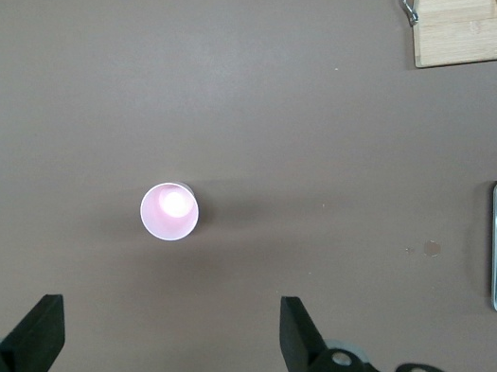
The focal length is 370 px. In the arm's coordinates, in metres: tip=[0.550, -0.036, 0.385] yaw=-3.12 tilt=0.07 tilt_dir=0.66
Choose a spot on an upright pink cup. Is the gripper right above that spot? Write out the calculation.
Upright pink cup: at (168, 212)
Going straight down, the gripper lands at: (205, 173)
Offset right in the picture ≈ -0.056 m
Offset up in the picture ≈ -0.059 m
Picture right, in the arm's axes = (cos(yaw), sin(yaw)) = (cos(-3.12), sin(-3.12)) = (-1.000, -0.022)
Picture up, in the arm's axes = (-sin(yaw), cos(yaw)) = (0.022, -1.000)
Move = offset right × picture right + offset up × picture up = -0.056 × (-1.000, -0.022) + (-0.059) × (0.022, -1.000) = (0.055, 0.060) m
New position = tip + move = (0.550, -0.036) + (0.055, 0.060) = (0.605, 0.024) m
Length of the move = √(0.055² + 0.060²) = 0.081 m
Lined up (within 0.02 m)? 0.081 ≥ 0.02, so no
